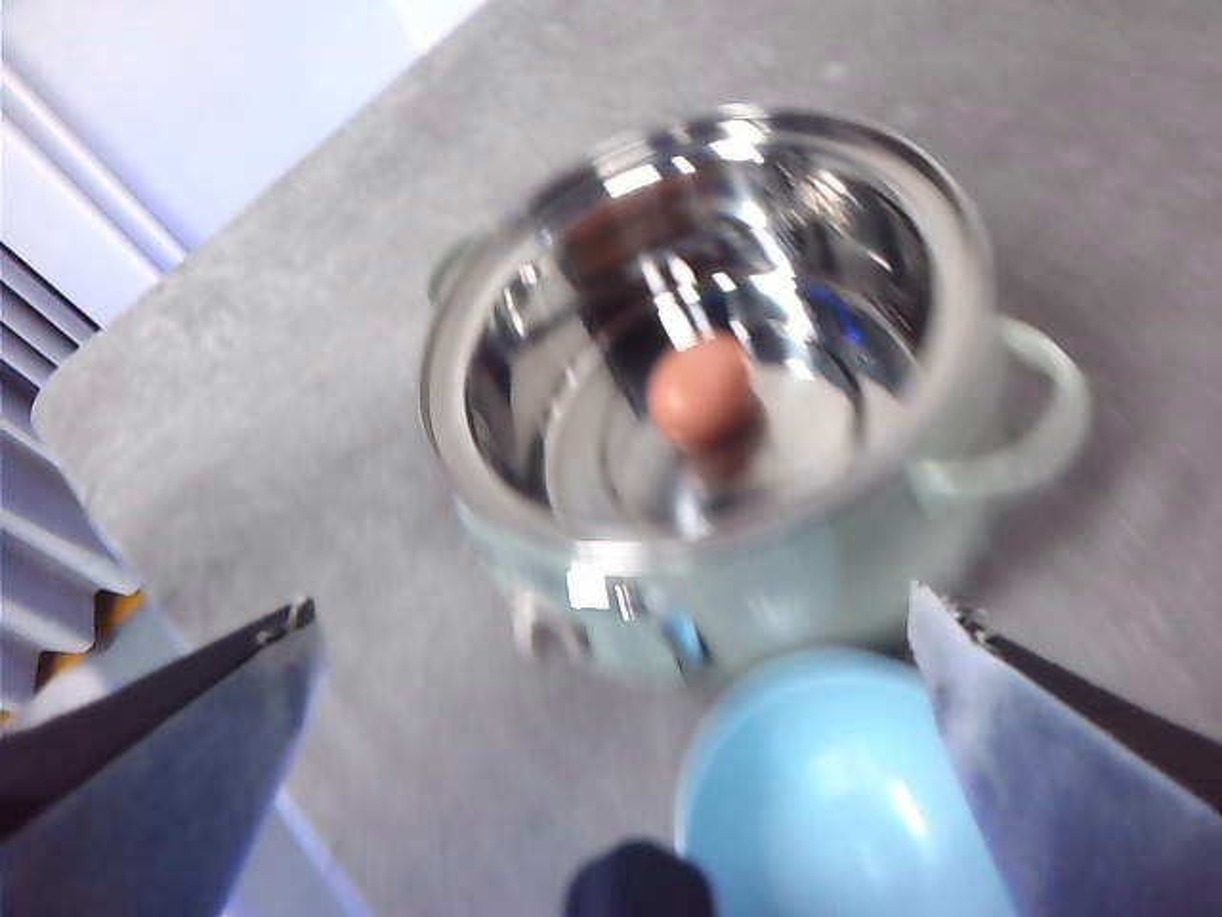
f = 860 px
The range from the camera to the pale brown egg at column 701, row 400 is 38.5 cm.
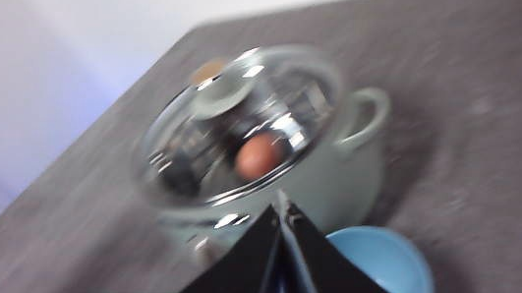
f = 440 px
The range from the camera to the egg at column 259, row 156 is 47.3 cm.
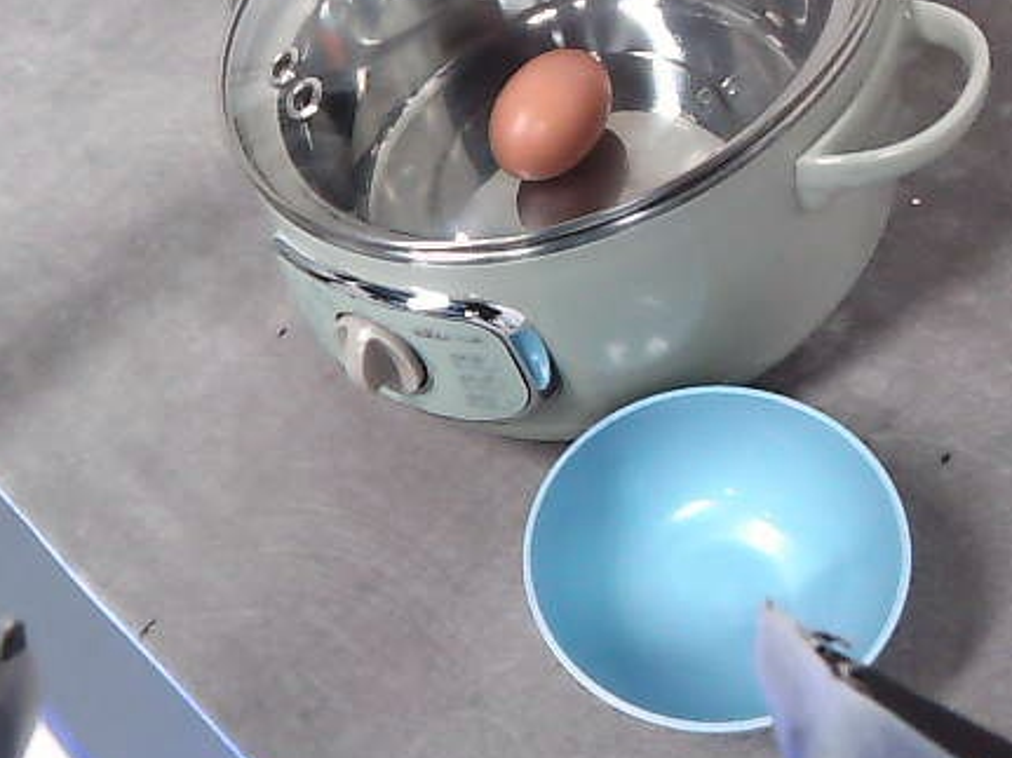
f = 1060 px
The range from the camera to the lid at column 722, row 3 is 43.2 cm.
